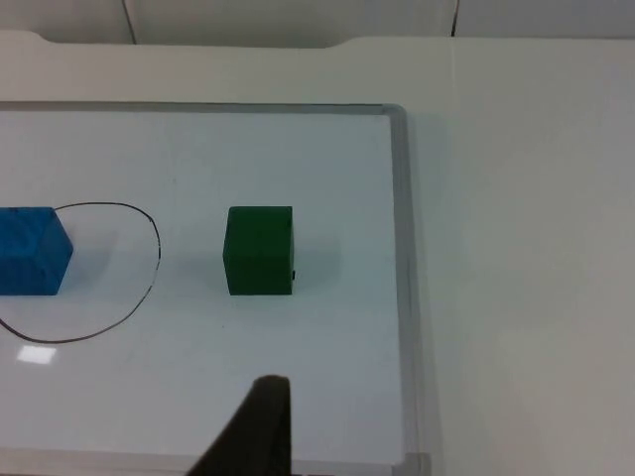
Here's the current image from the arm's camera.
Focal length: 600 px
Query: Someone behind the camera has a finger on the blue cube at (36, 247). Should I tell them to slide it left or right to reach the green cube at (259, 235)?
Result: right
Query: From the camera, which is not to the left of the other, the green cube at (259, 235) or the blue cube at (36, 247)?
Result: the green cube
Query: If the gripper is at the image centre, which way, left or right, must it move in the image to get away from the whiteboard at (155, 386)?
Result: right
